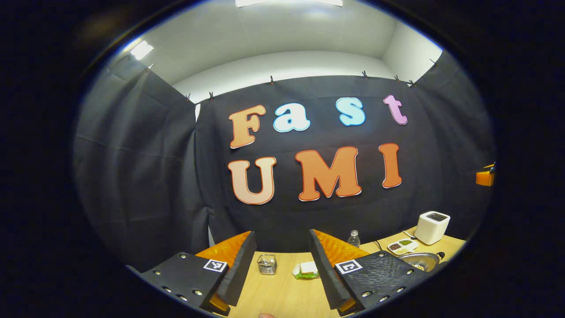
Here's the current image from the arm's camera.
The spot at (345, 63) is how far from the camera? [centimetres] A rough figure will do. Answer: 79
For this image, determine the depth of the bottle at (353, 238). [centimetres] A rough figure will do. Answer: 46
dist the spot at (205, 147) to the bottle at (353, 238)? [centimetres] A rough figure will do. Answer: 109
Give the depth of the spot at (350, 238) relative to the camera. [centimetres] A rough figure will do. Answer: 47
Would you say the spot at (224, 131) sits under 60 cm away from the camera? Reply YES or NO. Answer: NO
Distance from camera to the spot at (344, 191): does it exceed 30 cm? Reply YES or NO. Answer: YES
